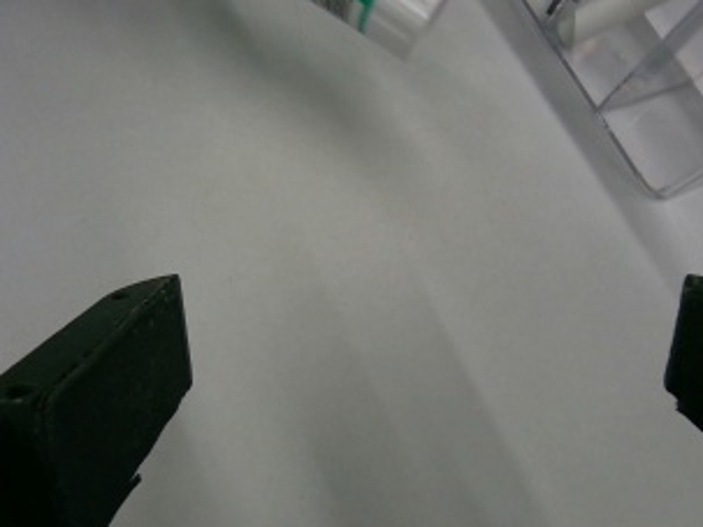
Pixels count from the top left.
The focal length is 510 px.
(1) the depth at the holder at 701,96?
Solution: Approx. 0.207m.
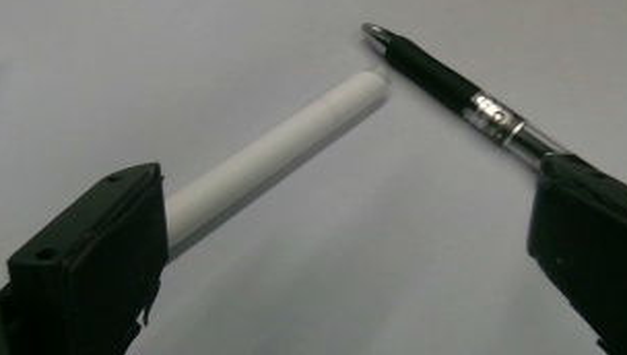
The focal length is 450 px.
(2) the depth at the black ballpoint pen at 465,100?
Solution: Approx. 0.160m.
